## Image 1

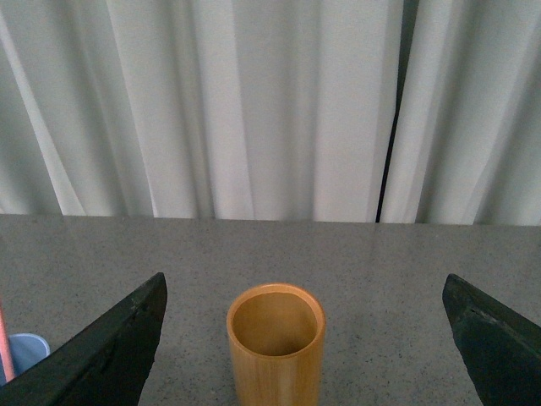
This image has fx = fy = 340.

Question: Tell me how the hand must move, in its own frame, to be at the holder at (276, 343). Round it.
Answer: left 0 cm, down 22 cm, forward 15 cm

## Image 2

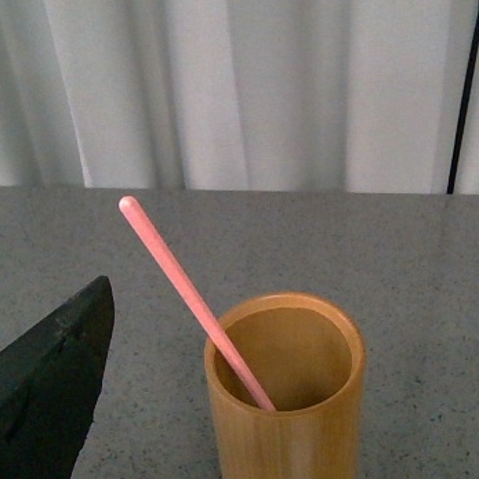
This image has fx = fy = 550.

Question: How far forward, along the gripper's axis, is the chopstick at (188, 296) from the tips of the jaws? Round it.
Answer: 12 cm

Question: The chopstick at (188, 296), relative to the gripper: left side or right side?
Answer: left

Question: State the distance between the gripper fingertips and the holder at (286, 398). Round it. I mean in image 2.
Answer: 27 cm

